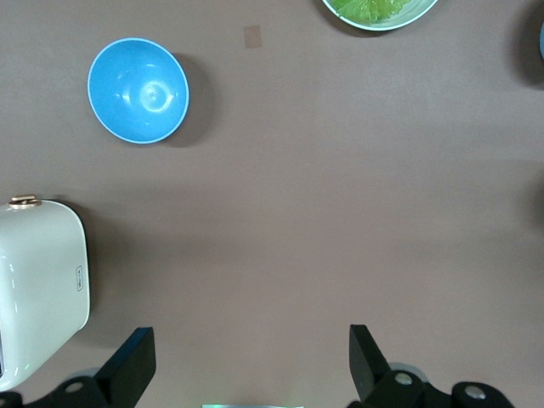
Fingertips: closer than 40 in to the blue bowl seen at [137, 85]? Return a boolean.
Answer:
True
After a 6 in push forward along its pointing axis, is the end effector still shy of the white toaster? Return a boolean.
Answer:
True
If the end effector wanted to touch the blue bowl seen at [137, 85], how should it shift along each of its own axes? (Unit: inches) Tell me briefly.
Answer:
You'd move 7.3 in left, 8.2 in up and 12.7 in forward.
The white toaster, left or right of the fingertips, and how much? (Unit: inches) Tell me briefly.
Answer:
Roughly 11.7 in left.
